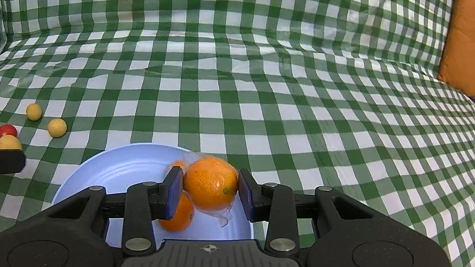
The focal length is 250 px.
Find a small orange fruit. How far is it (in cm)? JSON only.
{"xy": [210, 180], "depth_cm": 13.2}
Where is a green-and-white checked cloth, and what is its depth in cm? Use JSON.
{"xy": [270, 35], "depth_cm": 54.1}
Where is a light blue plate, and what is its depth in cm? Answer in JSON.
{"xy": [117, 168], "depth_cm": 26.1}
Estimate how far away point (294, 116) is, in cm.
36.4
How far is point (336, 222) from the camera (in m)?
0.064
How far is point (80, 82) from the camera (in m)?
0.371
